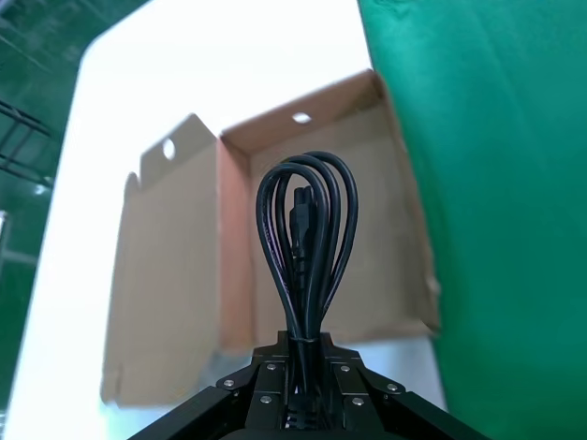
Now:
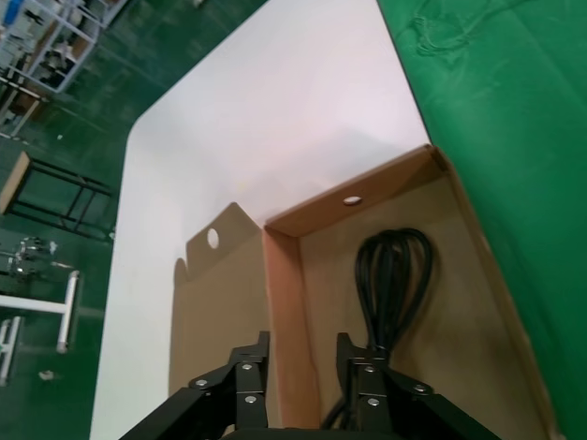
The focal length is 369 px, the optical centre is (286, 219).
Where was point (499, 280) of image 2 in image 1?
[412, 182]
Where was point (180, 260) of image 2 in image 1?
[132, 174]
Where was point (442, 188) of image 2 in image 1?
[378, 115]
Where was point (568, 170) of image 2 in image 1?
[476, 107]
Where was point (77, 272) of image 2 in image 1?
[4, 213]
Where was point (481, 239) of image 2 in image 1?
[403, 151]
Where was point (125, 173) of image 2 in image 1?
[78, 93]
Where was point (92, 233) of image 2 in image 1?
[24, 173]
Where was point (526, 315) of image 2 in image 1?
[430, 216]
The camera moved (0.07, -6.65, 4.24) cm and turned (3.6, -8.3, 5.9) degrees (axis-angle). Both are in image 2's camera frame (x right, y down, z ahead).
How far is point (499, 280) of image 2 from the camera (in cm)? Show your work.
Same point in image 1: (412, 182)
Lens distortion: small
Without the rotation = (412, 182) rotated by (-3.6, 8.3, -5.9) degrees = (471, 187)
Parallax in y = 187 - 280 = -93 px
Pixels from centre = 187 - 219 = -32 px
Depth = (focal length * move down - pixels from centre * move ahead) / parallax = (369 * (-6.65) - (-32) * 4.24) / (-93) = (-2453.85 - (-135.68)) / (-93) = -2318.17 / (-93) = 24.9 cm
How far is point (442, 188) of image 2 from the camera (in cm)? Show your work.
Same point in image 1: (378, 115)
Lens distortion: small
Without the rotation = (378, 115) rotated by (-3.6, 8.3, -5.9) degrees = (425, 124)
Parallax in y = 124 - 188 = -64 px
Pixels from centre = 124 - 219 = -95 px
Depth = (focal length * move down - pixels from centre * move ahead) / parallax = (369 * (-6.65) - (-95) * 4.24) / (-64) = (-2453.85 - (-402.8)) / (-64) = -2051.05 / (-64) = 32.0 cm
